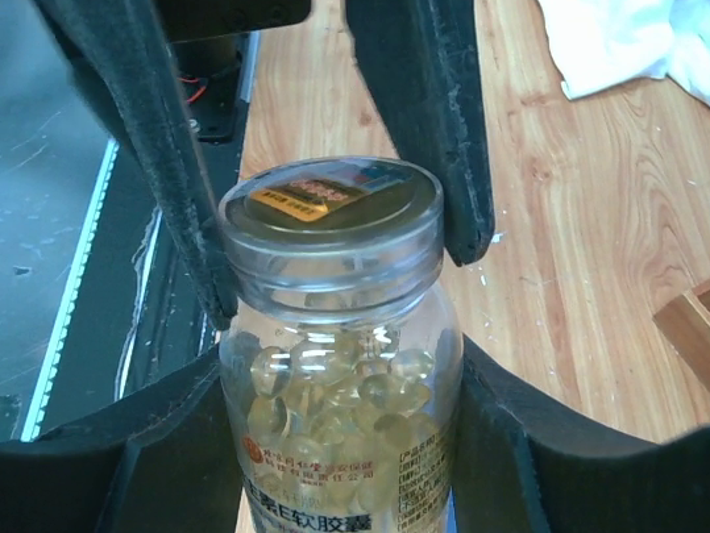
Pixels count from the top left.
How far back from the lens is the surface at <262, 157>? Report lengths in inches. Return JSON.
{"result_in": 18.9}
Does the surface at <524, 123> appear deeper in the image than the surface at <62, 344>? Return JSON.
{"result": true}
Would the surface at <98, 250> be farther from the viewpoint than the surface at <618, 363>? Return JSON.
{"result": true}
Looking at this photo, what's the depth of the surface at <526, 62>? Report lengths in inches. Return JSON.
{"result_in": 20.7}
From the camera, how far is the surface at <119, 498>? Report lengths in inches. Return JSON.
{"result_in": 2.6}
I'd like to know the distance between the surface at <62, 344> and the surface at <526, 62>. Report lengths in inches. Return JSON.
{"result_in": 19.8}
